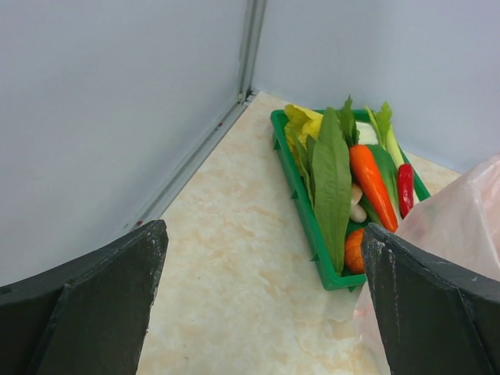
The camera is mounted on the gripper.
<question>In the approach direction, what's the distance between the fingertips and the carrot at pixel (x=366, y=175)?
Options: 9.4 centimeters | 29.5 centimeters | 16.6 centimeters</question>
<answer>29.5 centimeters</answer>
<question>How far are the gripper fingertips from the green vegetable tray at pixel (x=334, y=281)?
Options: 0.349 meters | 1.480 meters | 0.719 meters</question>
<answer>0.349 meters</answer>
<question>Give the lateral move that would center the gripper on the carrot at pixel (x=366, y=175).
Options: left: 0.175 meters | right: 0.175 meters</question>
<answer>right: 0.175 meters</answer>
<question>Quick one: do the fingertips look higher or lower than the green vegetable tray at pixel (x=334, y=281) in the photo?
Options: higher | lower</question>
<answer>higher</answer>
